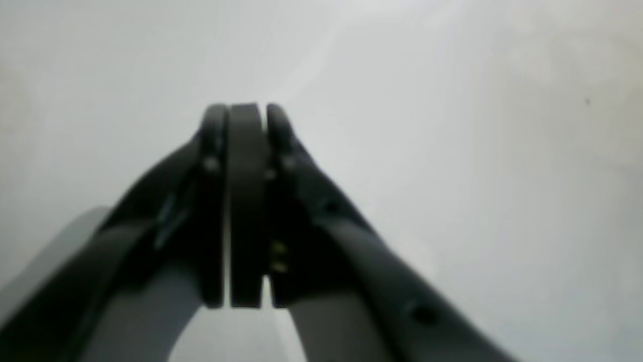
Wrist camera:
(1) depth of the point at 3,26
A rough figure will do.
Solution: 16 cm.
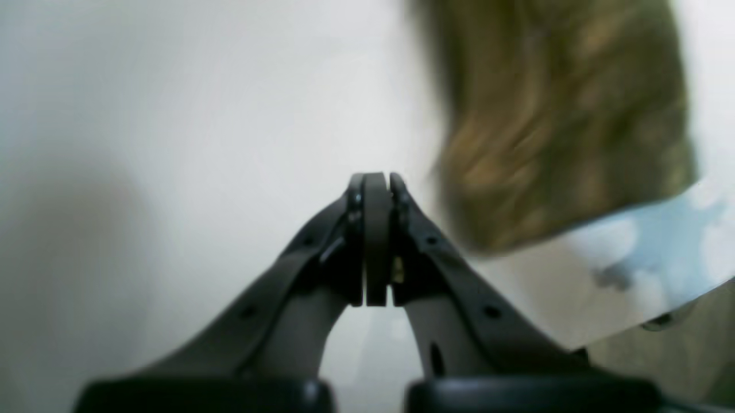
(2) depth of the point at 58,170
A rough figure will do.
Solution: 19 cm.
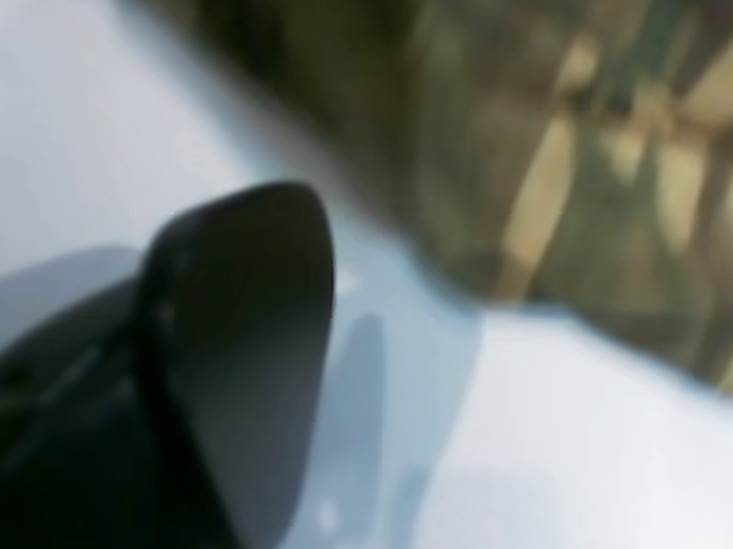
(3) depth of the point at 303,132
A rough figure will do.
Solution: 18 cm.
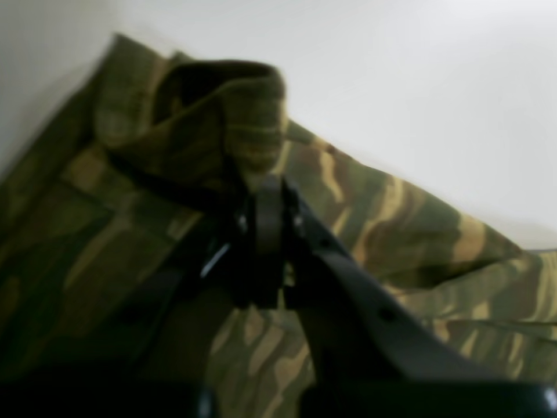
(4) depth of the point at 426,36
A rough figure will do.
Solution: 21 cm.
